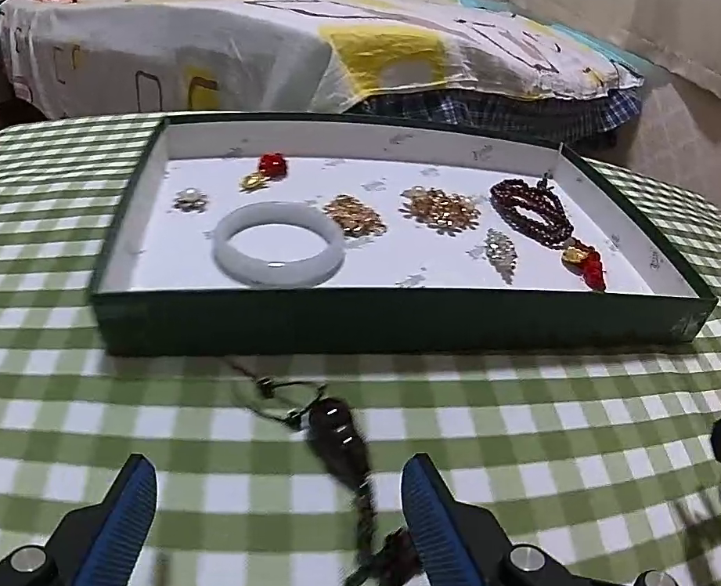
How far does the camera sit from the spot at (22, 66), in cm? The camera is 129.2 cm from the spot at (22, 66).
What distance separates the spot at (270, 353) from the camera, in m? 0.198 m from the camera.
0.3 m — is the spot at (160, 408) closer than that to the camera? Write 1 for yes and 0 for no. 1
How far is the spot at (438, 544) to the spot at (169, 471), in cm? Around 10.3 cm, point to point.
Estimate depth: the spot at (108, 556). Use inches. I'd say 2.8 in.
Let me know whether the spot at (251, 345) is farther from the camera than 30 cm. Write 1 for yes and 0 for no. 0
